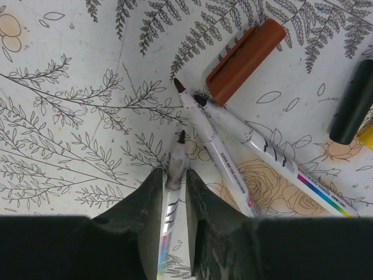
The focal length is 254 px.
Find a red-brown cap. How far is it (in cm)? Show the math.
Location: (245, 61)
Endpoints: (231, 48), (255, 69)
Span in the image = √((255 - 231)² + (69 - 48)²) = 32 px
True span ≈ 1.4 cm
Depth = focal length · true span / span in the image = 254 · 1.4 / 32 = 11.1 cm
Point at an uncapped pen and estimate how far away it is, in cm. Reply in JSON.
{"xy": [176, 160], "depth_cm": 14.5}
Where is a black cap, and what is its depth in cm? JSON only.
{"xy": [360, 100], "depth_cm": 12.1}
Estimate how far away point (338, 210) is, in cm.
15.4
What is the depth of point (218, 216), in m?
0.08
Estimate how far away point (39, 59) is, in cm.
12.2
